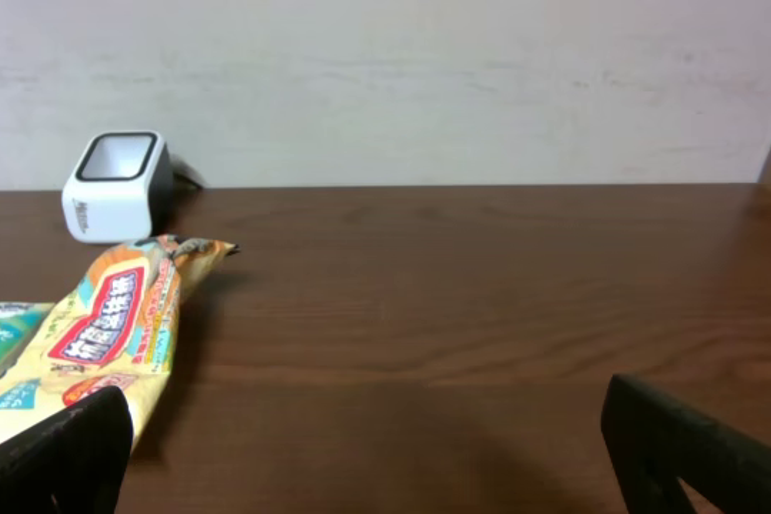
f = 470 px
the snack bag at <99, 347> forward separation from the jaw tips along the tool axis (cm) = 17.6
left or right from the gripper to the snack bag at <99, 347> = left
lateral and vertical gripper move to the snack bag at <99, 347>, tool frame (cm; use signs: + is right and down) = -17.0, 10.9
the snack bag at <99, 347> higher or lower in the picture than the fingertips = higher
